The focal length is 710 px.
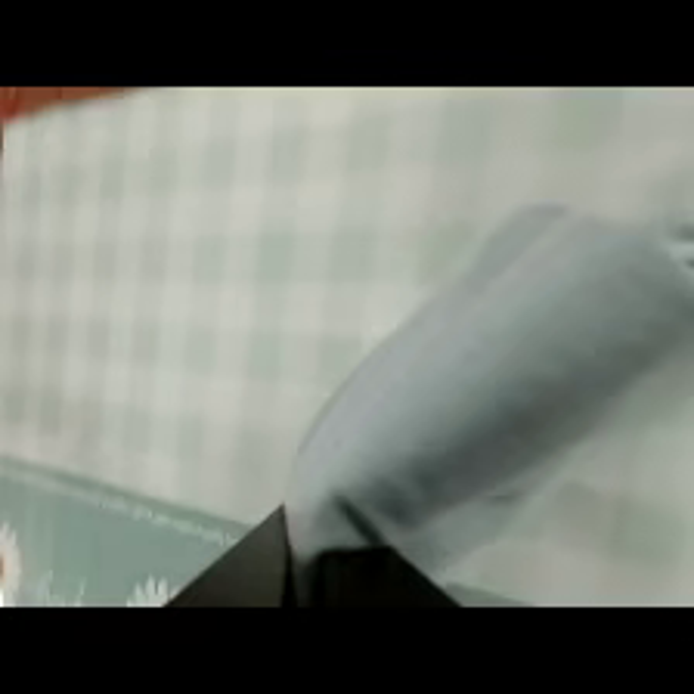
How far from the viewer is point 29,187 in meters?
0.810

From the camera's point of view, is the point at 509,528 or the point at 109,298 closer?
the point at 509,528

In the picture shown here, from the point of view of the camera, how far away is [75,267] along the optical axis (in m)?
0.747

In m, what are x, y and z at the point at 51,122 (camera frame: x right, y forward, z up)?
(-0.274, 0.781, 0.289)

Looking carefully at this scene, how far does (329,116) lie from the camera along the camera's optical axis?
536mm

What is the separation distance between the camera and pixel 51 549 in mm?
774

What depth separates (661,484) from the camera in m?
0.393

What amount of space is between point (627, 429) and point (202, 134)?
0.428m

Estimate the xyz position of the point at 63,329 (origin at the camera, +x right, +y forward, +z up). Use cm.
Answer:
(-25.5, 76.1, 6.0)

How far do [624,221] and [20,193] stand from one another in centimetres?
67.1

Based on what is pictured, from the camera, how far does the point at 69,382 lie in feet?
2.472

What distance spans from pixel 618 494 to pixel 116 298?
0.492m

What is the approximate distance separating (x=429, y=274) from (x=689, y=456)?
0.638ft

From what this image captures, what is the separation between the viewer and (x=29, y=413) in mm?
805

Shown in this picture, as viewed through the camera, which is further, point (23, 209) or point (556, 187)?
point (23, 209)

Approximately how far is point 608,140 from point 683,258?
82 mm

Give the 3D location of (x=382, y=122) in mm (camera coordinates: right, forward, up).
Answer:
(58, 506, 188)

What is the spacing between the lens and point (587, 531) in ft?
1.374

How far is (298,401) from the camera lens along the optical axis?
21.81 inches

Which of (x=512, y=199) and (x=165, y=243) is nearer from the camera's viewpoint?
(x=512, y=199)

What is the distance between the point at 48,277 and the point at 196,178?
249 millimetres
